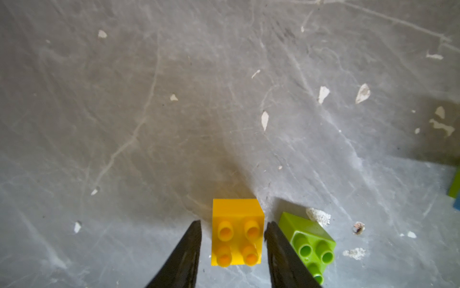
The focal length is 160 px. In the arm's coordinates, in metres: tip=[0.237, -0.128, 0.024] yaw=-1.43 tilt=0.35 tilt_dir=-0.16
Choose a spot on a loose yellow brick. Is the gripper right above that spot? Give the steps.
Loose yellow brick: pixel (236, 231)
Going straight down, the gripper lands at: (231, 230)
Error right in the image ≈ 0.003 m
Error up in the image ≈ 0.001 m
Image right, in the arm's axes = (cos(yaw), sin(yaw)) = (cos(-1.43), sin(-1.43)) = (0.140, -0.990)
Image up, in the arm's axes = (-sin(yaw), cos(yaw)) = (0.990, 0.140)
Move = error right × image right + error up × image up = 0.003 × (0.140, -0.990) + 0.001 × (0.990, 0.140) = (0.001, -0.003) m
New position = tip + move = (0.237, -0.128) + (0.001, -0.003) = (0.238, -0.131) m
Distance to move = √(0.001² + (-0.003)²) = 0.003 m
Lined up (within 0.02 m)? 0.003 < 0.02, so yes
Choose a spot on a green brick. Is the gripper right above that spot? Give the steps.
Green brick: pixel (308, 239)
Going straight down, the gripper lands at: (231, 230)
Error right in the image ≈ 0.049 m
Error up in the image ≈ -0.010 m
Image right, in the arm's axes = (cos(yaw), sin(yaw)) = (cos(-1.43), sin(-1.43)) = (0.140, -0.990)
Image up, in the arm's axes = (-sin(yaw), cos(yaw)) = (0.990, 0.140)
Move = error right × image right + error up × image up = 0.049 × (0.140, -0.990) + (-0.010) × (0.990, 0.140) = (-0.003, -0.050) m
New position = tip + move = (0.237, -0.128) + (-0.003, -0.050) = (0.234, -0.178) m
Distance to move = √((-0.003)² + (-0.050)²) = 0.050 m
Lined up (within 0.02 m)? 0.050 ≥ 0.02, so no
